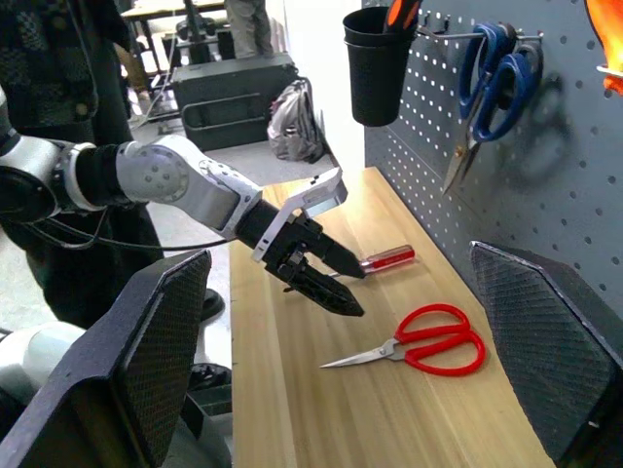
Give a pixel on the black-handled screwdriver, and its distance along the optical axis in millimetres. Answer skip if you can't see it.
skip
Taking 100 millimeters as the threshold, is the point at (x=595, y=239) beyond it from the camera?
Yep.
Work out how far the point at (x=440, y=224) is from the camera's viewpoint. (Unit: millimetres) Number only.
552
